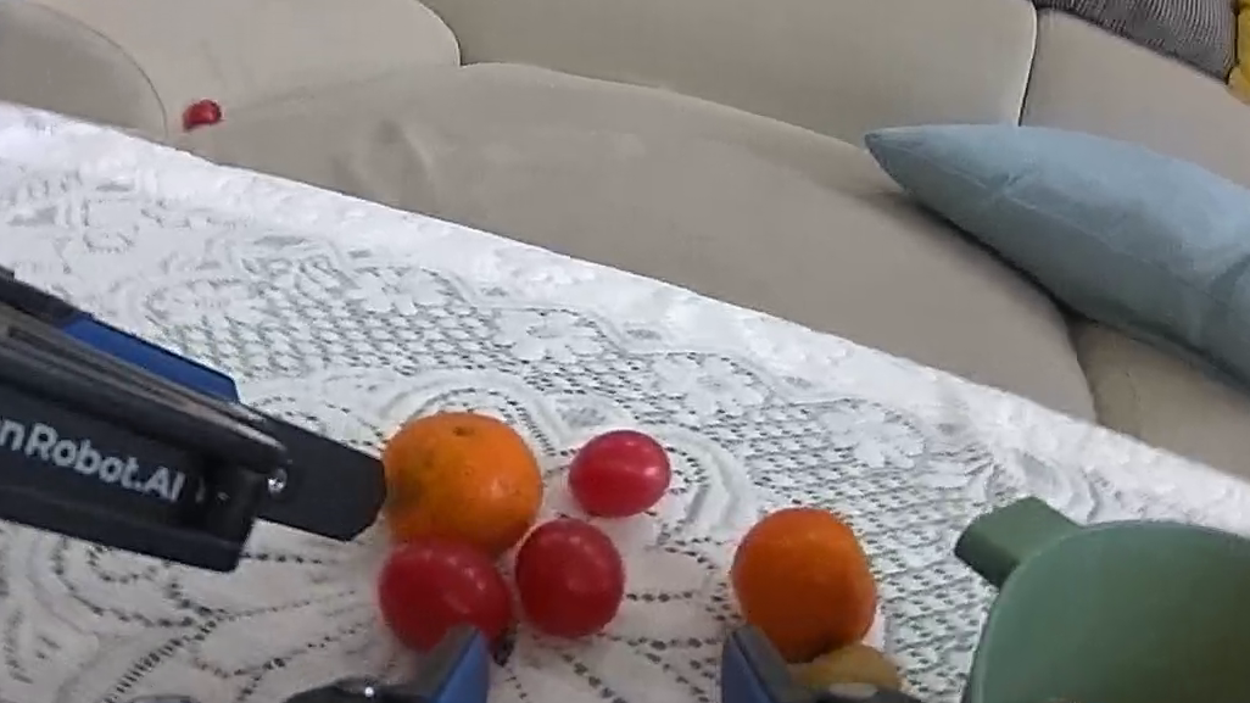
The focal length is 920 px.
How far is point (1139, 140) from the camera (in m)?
1.02
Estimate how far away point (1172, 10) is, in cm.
99.5
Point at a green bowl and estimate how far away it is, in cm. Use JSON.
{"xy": [1225, 635], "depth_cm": 19.5}
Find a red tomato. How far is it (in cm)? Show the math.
Location: (568, 564)
Opposite edges: (569, 518), (569, 636)
Apparent size = 636 - 518 = 118 px
Actual size ~ 3.2 cm
Distance from the camera = focal length * actual size / apparent size = 920 * 3.2 / 118 = 24.9 cm
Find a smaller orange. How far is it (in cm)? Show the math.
Location: (804, 586)
Opposite edges: (741, 607), (866, 557)
Apparent size = sqrt((866 - 741)**2 + (607 - 557)**2) = 135 px
Actual size ~ 3.6 cm
Distance from the camera = focal length * actual size / apparent size = 920 * 3.6 / 135 = 24.5 cm
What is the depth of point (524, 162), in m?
0.65
